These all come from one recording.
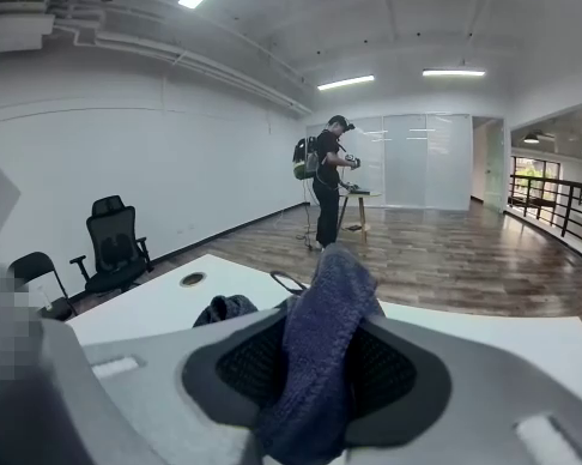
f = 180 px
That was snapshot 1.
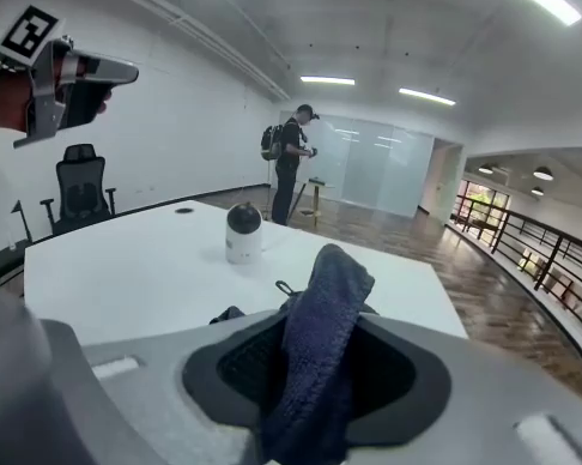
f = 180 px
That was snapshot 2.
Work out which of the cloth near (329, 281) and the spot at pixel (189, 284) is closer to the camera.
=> the cloth near (329, 281)
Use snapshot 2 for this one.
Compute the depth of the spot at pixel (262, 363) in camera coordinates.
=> 0.3 feet
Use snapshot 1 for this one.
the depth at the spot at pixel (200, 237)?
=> 9.3 feet
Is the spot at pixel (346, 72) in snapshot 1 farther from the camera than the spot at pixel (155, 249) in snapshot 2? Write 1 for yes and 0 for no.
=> 1
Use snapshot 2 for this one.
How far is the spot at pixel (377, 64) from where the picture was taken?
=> 8.6 feet
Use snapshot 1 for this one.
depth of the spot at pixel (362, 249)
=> 6.9 feet
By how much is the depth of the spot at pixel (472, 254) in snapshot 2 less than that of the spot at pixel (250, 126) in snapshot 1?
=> 3.7 feet
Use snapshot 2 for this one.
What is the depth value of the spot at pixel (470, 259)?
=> 6.8 feet
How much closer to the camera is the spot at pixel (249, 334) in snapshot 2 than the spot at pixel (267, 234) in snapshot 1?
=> 9.7 feet
